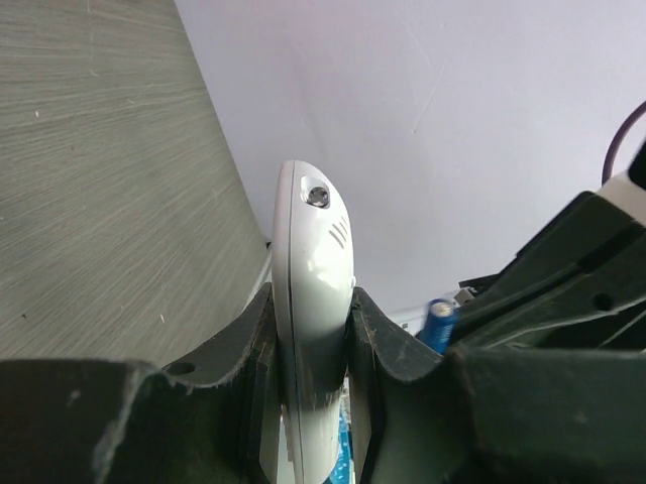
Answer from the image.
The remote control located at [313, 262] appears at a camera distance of 3 inches.
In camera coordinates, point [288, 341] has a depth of 4 inches.
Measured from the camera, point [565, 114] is 25 inches away.
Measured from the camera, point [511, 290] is 7 inches away.
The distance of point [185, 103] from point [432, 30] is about 15 inches.
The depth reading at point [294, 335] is 4 inches.
